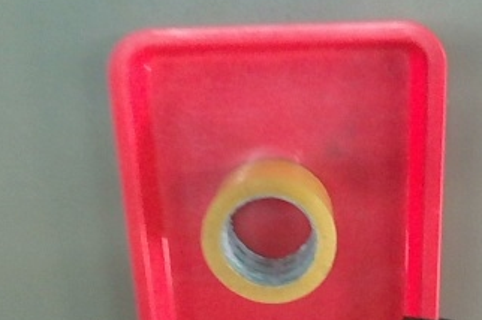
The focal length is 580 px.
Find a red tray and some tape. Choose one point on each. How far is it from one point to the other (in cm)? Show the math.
Red tray: pixel (334, 99), depth: about 48.5 cm
Tape: pixel (253, 275), depth: about 48.9 cm
Offset in the image plane: about 16.3 cm
Depth offset = 48.9 - 48.5 = 0.4 cm
Straight-line distance = sqrt(offset in the image plane^2 + depth offset^2) = sqrt(16.3^2 + 0.4^2) = 16.3 cm
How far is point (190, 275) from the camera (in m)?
0.532
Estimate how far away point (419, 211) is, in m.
0.491
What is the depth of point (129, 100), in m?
0.464
